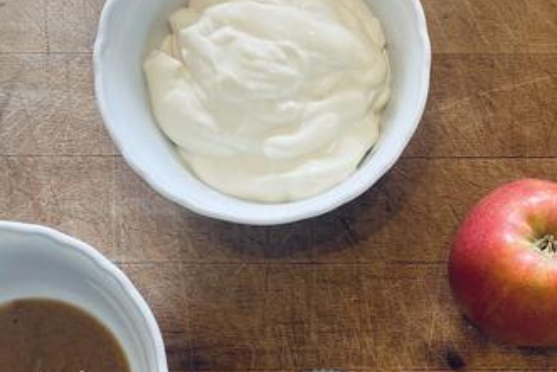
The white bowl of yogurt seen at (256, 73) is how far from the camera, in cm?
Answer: 61.1 cm
